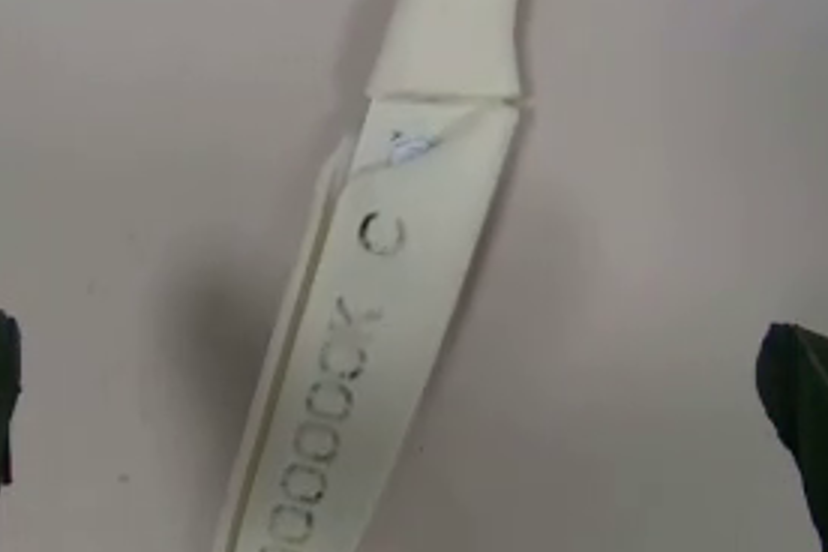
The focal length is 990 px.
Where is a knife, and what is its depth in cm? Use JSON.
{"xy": [403, 193], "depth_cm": 15.2}
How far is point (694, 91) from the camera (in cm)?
15.0
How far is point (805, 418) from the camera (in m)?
0.113
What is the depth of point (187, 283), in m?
0.154
